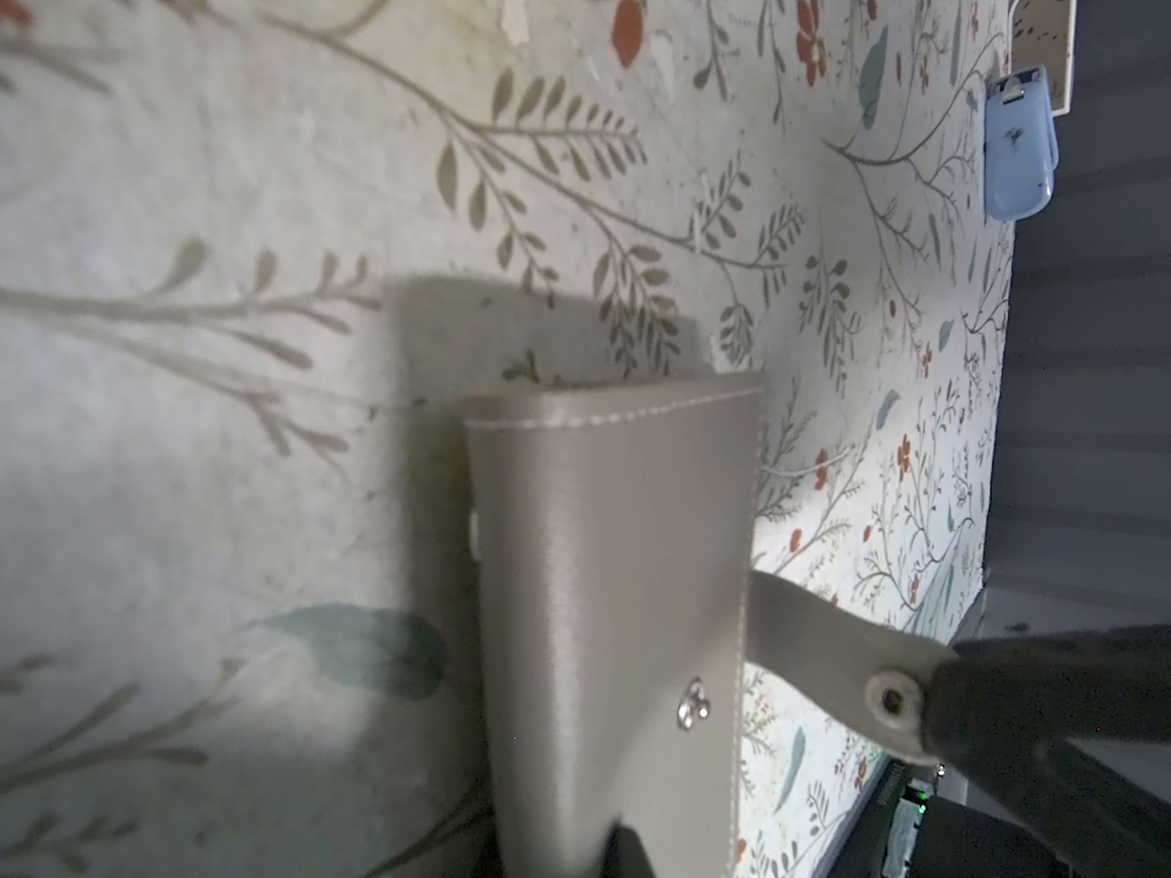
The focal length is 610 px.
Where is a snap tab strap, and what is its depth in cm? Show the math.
Pixel: (807, 635)
Endpoints: (825, 713), (863, 618)
Size in pixels = √((863 - 825)² + (713 - 618)²) = 102 px
Real size ≈ 1.8 cm
Distance from the camera = focal length · real size / size in pixels = 610 · 1.8 / 102 = 10.8 cm
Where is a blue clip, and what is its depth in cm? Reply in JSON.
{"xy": [1020, 150], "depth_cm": 30.2}
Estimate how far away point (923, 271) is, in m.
0.249
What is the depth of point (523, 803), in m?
0.069
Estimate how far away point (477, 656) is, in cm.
8.8
